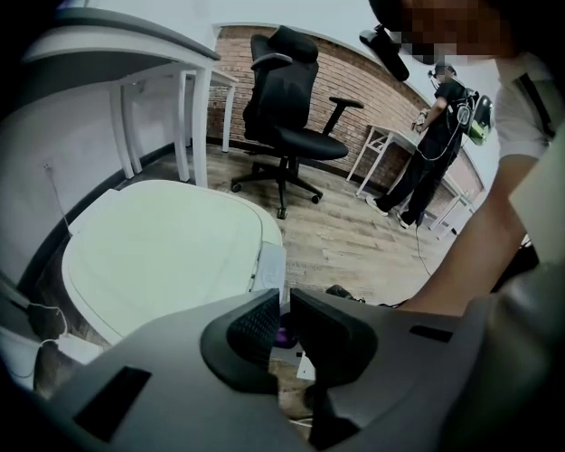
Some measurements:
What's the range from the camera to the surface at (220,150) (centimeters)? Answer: Roughly 131 cm.
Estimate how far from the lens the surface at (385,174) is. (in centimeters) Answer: 158 cm.
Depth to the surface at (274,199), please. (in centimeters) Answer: 92 cm, roughly.
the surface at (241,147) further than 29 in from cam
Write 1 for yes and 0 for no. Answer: 1
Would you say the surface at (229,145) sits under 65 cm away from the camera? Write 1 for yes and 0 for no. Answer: 0
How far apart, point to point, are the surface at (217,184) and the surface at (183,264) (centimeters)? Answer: Somewhere around 91 cm.
